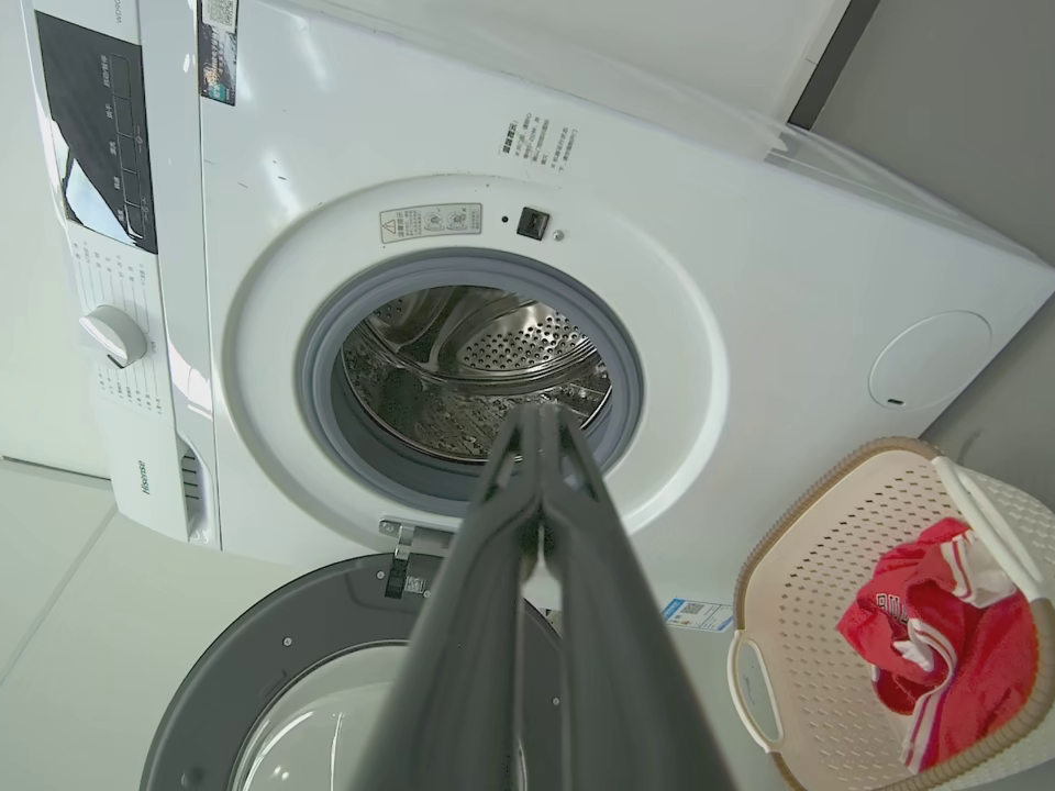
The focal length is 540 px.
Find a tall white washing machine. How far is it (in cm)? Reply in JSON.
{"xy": [421, 223], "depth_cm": 43.2}
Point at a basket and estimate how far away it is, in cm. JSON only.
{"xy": [895, 487], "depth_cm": 50.4}
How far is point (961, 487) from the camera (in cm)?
36.7
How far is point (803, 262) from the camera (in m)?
0.435
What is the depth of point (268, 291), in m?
0.464
